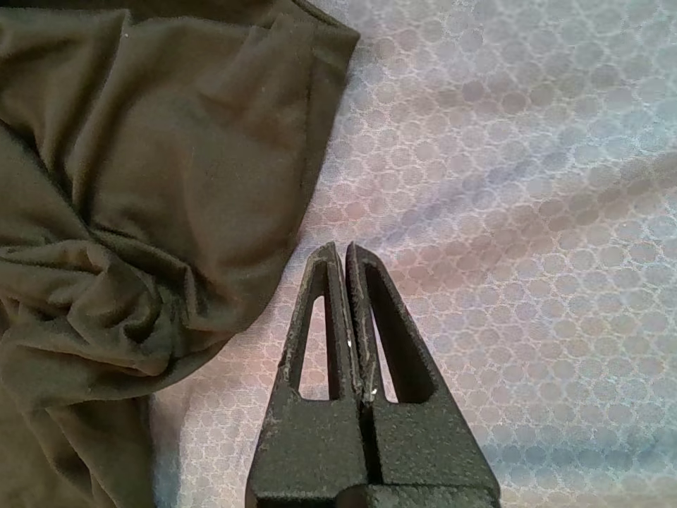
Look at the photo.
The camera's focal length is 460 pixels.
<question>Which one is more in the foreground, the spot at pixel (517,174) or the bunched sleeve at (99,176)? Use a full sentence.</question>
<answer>The spot at pixel (517,174) and the bunched sleeve at (99,176) differ in depth, and the closer of them is the spot at pixel (517,174).</answer>
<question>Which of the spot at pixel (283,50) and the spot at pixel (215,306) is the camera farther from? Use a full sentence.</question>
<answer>When the spot at pixel (283,50) and the spot at pixel (215,306) are compared by camera distance, the farther is the spot at pixel (215,306).</answer>
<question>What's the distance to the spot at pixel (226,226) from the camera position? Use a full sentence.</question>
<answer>From the lens, the spot at pixel (226,226) is about 16.2cm away.</answer>
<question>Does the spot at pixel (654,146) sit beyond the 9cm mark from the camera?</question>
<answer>yes</answer>
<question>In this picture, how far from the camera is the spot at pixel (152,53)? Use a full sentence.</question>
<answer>In camera coordinates, the spot at pixel (152,53) has a depth of 16.6cm.</answer>
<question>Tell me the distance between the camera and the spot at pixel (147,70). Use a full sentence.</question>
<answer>The spot at pixel (147,70) lies at roughly 16.8cm from the camera.</answer>
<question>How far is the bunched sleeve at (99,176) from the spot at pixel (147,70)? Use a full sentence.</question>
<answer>The Euclidean distance from the bunched sleeve at (99,176) to the spot at pixel (147,70) measures 4.9cm.</answer>
